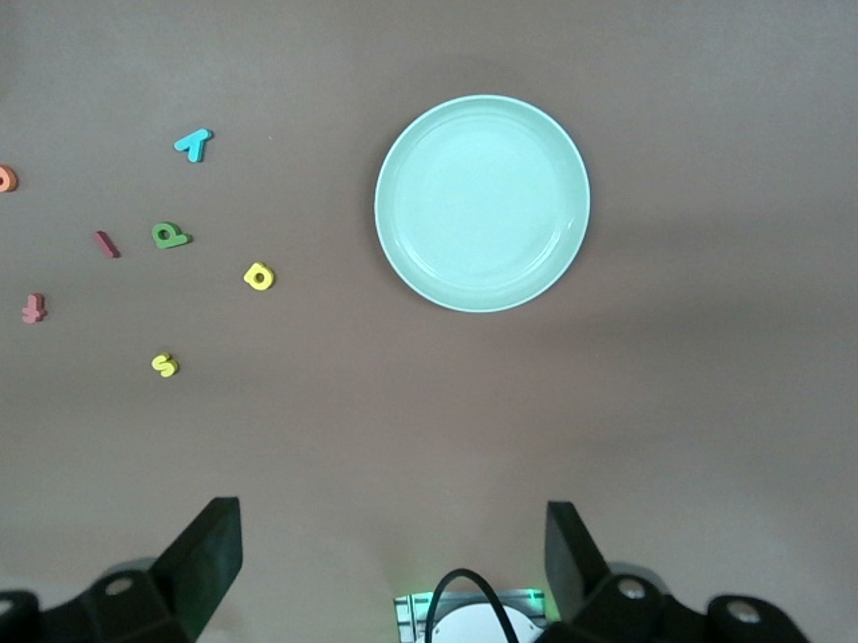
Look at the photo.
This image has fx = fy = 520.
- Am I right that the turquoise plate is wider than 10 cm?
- yes
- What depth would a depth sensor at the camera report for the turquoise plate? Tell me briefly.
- Around 49.5 cm.
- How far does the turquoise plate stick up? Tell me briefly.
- Its top is 2.2 cm up.
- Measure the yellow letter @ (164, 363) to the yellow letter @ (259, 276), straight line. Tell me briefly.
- It's about 14.7 cm.
